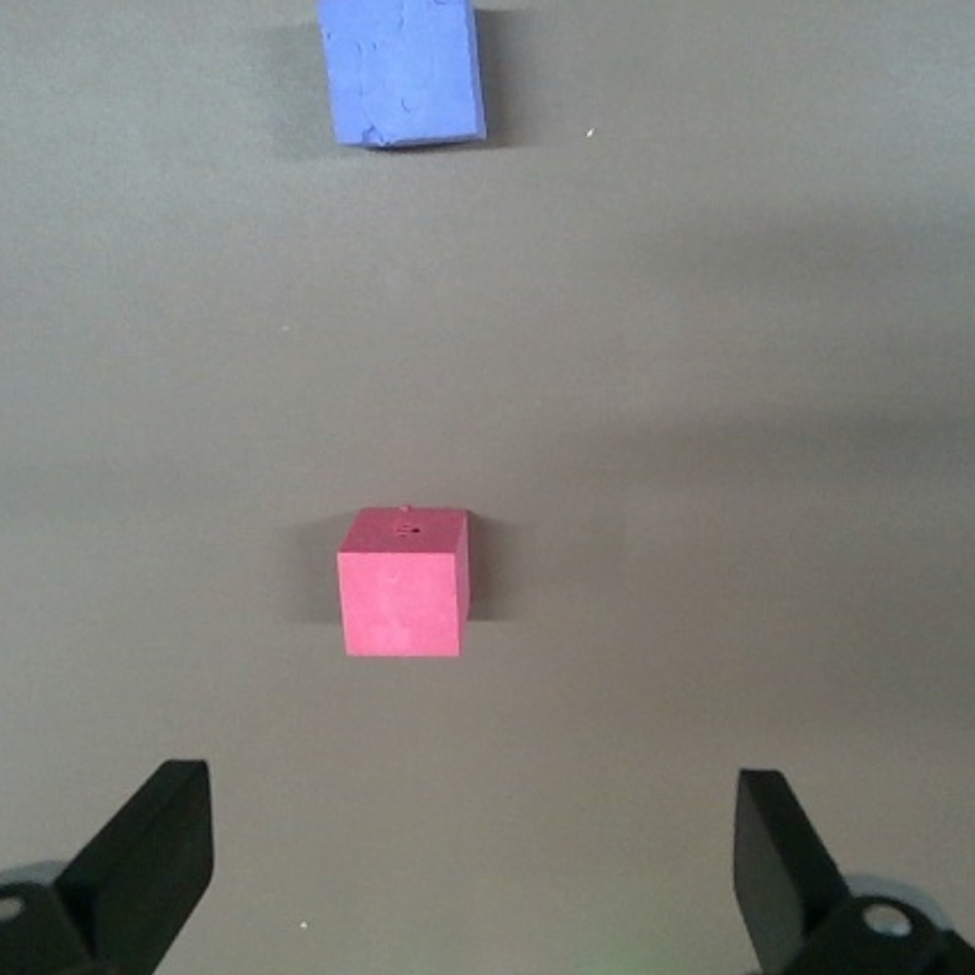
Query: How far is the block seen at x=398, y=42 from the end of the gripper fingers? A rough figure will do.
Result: About 32 centimetres
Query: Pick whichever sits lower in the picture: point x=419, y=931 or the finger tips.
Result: Point x=419, y=931
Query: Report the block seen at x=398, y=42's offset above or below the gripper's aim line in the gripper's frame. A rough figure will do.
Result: 23 centimetres up
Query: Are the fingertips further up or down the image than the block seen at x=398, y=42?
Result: Down
